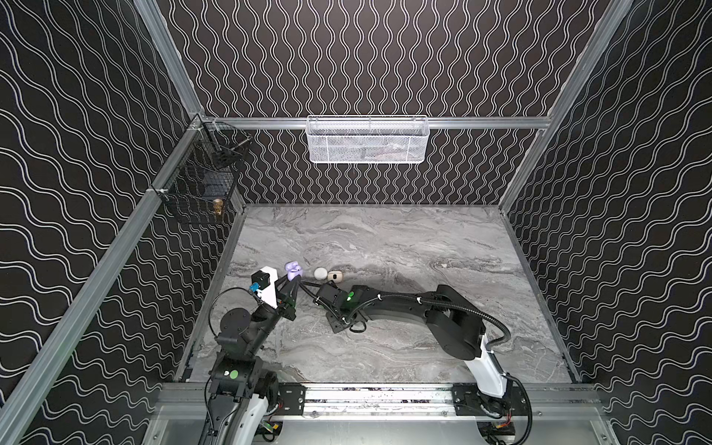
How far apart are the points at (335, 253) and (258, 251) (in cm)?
29.7
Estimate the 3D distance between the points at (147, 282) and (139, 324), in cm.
10.6
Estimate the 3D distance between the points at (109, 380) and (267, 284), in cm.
41.8
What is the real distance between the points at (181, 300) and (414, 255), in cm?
80.5
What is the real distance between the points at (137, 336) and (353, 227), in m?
0.762
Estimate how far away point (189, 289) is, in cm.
91.0
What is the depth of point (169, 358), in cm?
81.3
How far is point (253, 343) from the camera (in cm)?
58.3
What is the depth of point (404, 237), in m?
1.123
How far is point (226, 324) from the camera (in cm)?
52.7
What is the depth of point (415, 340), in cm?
87.1
